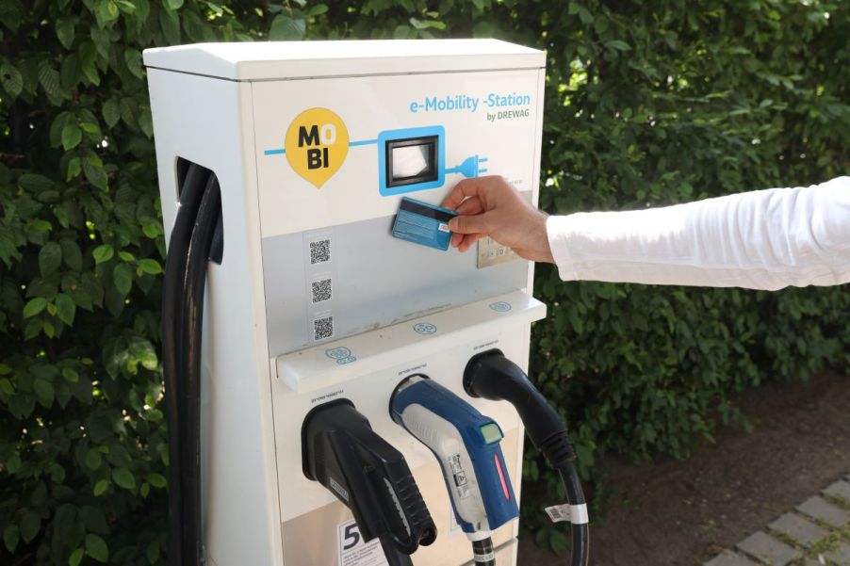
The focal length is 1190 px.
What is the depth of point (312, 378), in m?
1.52
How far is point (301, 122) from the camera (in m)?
1.48
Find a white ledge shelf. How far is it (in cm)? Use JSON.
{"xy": [404, 342], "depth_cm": 161.5}
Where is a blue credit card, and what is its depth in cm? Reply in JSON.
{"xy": [423, 223], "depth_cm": 163.5}
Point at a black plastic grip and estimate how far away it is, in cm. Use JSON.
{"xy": [366, 477], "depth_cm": 153.7}
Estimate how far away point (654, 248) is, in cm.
168.6
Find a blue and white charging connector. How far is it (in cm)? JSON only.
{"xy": [460, 457], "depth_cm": 161.4}
